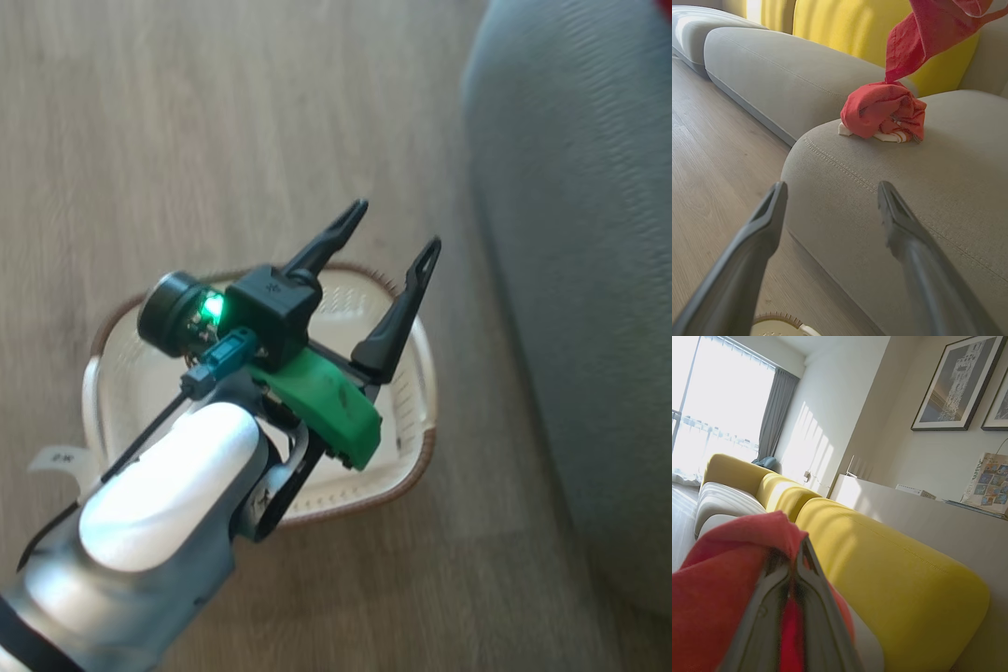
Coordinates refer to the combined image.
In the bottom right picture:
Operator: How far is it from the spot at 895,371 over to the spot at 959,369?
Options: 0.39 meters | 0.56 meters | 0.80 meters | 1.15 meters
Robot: 0.56 meters
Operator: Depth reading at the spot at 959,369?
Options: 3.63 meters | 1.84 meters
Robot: 1.84 meters
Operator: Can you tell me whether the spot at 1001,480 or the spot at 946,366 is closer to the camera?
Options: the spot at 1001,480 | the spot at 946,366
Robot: the spot at 1001,480
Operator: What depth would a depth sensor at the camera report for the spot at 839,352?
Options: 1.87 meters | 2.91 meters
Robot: 2.91 meters
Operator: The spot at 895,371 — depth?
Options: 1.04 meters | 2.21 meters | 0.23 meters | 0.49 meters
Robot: 2.21 meters
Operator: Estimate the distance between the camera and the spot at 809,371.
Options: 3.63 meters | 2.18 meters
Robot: 3.63 meters
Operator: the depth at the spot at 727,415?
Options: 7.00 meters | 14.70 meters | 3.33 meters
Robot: 3.33 meters
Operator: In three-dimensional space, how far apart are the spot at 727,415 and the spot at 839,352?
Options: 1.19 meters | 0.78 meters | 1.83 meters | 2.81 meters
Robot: 1.83 meters
